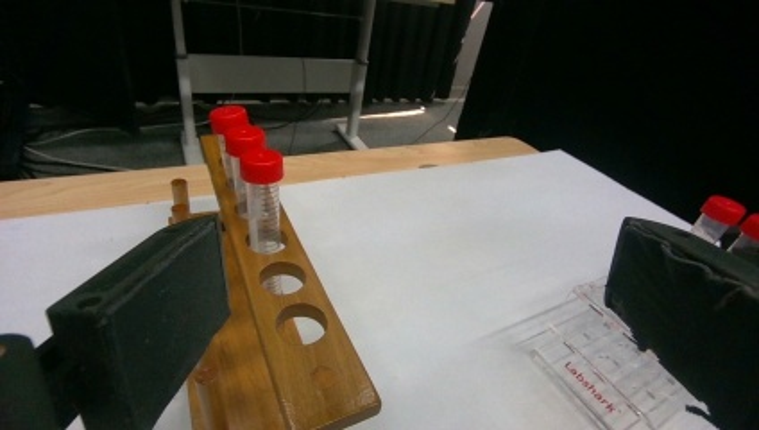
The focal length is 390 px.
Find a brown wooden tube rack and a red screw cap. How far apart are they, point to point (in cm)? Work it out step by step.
Brown wooden tube rack: pixel (272, 380), depth: about 15.0 cm
Red screw cap: pixel (262, 169), depth: about 18.5 cm
Difference across the image: about 8.7 cm
Depth difference = 18.5 - 15.0 = 3.5 cm
Straight-line distance = sqrt(difference across the image^2 + depth difference^2) = sqrt(8.7^2 + 3.5^2) = 9.4 cm
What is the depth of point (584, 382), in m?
0.270
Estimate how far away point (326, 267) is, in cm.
32.5
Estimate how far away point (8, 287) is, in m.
0.258
